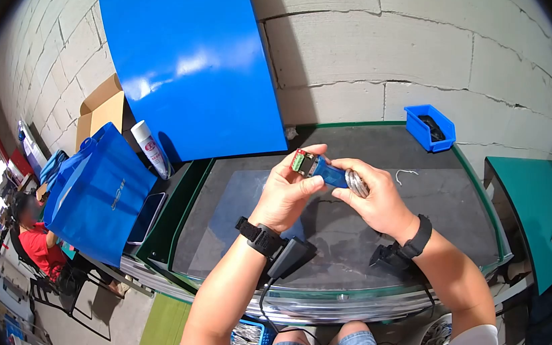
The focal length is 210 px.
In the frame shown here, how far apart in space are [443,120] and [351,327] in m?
0.68

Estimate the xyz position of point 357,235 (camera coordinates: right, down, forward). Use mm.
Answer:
(140, 107, 321)

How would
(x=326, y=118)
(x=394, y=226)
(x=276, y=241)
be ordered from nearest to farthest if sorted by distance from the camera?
(x=394, y=226)
(x=276, y=241)
(x=326, y=118)

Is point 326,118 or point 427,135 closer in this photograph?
point 427,135

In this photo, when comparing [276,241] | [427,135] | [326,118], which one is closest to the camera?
[276,241]

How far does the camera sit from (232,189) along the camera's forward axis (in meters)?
0.48

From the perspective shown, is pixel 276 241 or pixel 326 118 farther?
pixel 326 118

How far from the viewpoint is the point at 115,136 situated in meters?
0.45

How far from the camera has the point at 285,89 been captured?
55.4cm

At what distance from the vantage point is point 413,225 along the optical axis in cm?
21.4

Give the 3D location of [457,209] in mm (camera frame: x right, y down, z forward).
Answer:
(362, 68, 287)

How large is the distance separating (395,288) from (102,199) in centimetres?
62.8

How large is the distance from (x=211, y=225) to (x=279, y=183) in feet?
0.72

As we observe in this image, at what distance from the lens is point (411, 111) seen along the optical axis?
47.3 cm

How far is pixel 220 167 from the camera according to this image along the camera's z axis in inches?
22.06

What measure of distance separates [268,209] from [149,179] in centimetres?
50.4

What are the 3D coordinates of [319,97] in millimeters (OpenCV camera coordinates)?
(121, -213, 550)

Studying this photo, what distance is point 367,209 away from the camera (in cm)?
24.1

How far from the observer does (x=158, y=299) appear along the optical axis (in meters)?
1.17

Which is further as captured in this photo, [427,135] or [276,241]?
[427,135]

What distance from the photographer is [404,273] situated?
0.23 metres

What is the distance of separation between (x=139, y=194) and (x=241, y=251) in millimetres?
428

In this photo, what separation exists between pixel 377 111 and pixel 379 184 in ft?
1.31
